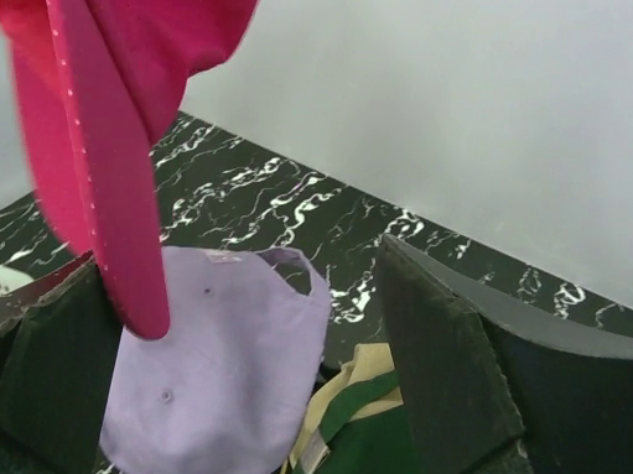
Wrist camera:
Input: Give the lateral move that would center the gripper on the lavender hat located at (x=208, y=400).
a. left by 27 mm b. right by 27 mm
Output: a
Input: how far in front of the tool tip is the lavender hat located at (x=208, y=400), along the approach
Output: 6 mm
